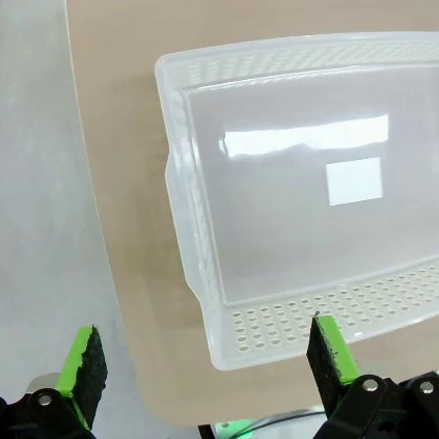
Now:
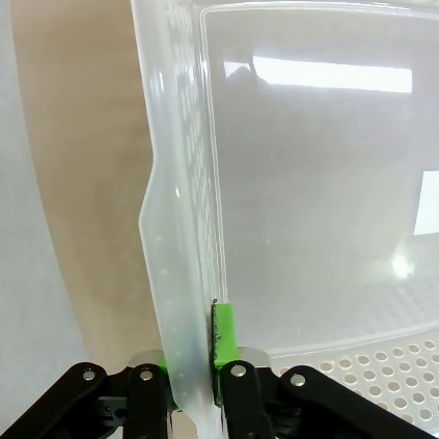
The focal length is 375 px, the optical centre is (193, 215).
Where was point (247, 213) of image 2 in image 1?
[218, 205]
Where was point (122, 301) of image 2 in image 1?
[146, 271]
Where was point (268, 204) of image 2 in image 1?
[229, 199]
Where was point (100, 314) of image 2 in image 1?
[131, 283]
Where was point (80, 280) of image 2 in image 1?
[119, 258]
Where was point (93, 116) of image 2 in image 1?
[128, 154]
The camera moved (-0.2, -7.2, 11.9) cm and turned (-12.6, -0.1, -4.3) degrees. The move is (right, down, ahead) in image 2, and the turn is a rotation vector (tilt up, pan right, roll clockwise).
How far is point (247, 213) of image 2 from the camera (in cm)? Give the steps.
In image 1: (218, 205)
Lens distortion: small
Corrected for the turn = (218, 205) rotated by (12.6, 0.1, 4.3) degrees = (223, 123)
Disparity in y = 123 - 213 = -90 px
Pixels from centre = 123 - 215 = -92 px
Depth = (focal length × move down - pixels from centre × move ahead) / disparity = (375 × (-7.2) - (-92) × 11.9) / (-90) = (-2700 - (-1094.8)) / (-90) = -1605.2 / (-90) = 17.8 cm
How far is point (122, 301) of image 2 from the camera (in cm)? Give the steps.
In image 1: (146, 271)
Lens distortion: small
Corrected for the turn = (146, 271) rotated by (12.6, 0.1, 4.3) degrees = (146, 185)
Disparity in y = 185 - 301 = -116 px
Pixels from centre = 185 - 215 = -30 px
Depth = (focal length × move down - pixels from centre × move ahead) / disparity = (375 × (-7.2) - (-30) × 11.9) / (-116) = (-2700 - (-357)) / (-116) = -2343 / (-116) = 20.2 cm
